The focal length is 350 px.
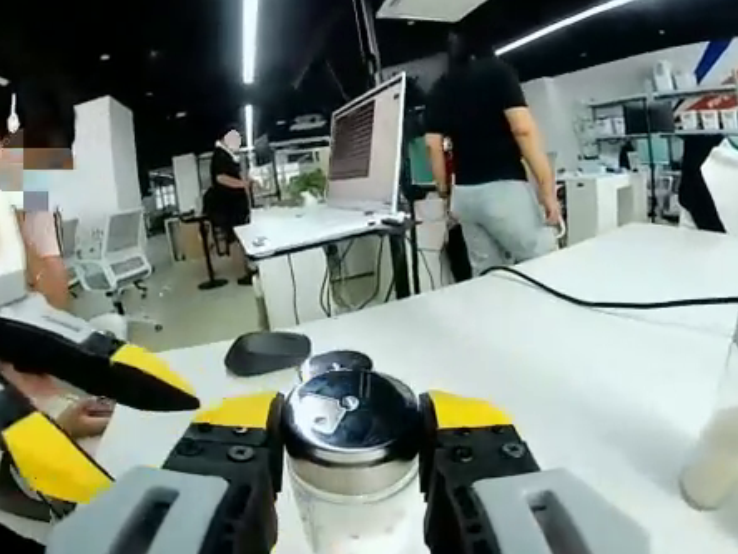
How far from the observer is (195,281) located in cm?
383.1

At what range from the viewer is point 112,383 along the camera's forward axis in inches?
5.09

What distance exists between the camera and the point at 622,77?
3.563 metres

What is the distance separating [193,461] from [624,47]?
604.8 centimetres

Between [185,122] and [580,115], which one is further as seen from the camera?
[185,122]

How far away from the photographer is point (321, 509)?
0.330 feet

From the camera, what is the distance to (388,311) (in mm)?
500

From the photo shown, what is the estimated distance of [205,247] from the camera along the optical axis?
12.155 feet

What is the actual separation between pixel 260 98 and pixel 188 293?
3437 mm

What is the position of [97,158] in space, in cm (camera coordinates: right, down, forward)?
(-343.9, -139.4, 326.2)

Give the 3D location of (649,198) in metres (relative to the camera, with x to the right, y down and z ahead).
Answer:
(3.252, -0.772, 3.012)

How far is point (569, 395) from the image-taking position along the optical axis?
25.2 cm

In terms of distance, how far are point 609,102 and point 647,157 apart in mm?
2000

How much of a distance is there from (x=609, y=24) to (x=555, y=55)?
1.226 metres

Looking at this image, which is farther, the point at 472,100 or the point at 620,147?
the point at 620,147

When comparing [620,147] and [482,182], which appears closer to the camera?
[482,182]

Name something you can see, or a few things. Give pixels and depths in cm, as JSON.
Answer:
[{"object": "seasoning bottle", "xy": [351, 479], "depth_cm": 9.3}, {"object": "laptop", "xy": [369, 142], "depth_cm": 62.8}]

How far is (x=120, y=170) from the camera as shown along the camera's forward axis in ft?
12.149
